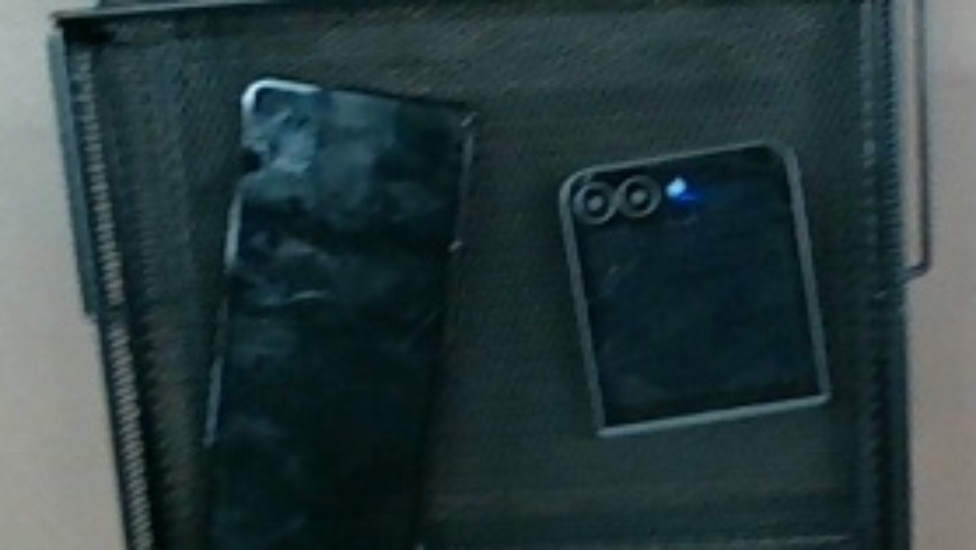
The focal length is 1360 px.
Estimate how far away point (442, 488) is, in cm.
56.6
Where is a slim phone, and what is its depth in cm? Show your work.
Pixel: (355, 173)
Endpoints: (221, 320), (443, 347)
Span in the image = sqrt((443 - 221)^2 + (347 - 320)^2) = 224 px
Actual span: about 7.1 cm
Depth = focal length * actual span / span in the image = 1360 * 7.1 / 224 = 43.1 cm
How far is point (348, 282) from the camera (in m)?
0.42
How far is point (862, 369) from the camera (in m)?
0.47
